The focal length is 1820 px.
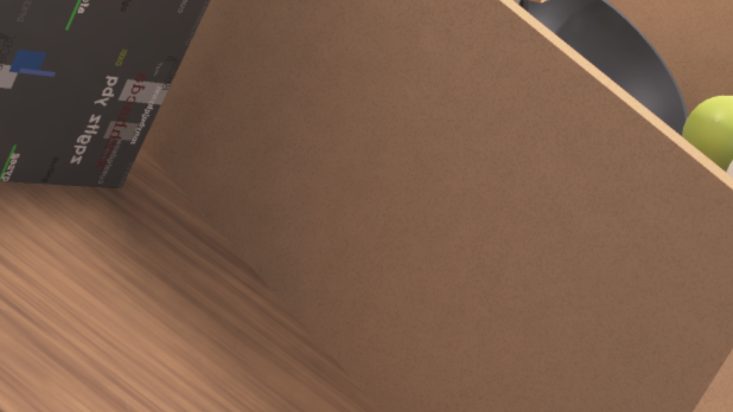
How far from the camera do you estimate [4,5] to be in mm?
721

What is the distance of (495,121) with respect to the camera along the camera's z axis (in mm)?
720

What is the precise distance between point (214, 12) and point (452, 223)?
0.182 meters

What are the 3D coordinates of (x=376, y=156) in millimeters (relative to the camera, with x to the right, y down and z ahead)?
(4, -21, 765)

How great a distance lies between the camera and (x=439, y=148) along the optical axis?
29.12 inches

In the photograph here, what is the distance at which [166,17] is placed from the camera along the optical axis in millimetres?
778

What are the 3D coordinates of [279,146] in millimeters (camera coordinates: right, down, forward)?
(-39, -27, 807)

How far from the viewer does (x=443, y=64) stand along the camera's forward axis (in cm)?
74.1

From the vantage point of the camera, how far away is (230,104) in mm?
832

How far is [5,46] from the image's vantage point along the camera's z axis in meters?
0.734

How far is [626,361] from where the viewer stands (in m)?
0.668

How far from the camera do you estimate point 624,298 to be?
0.670 metres

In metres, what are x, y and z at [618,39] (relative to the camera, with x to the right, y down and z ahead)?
(0.131, -0.086, 0.938)
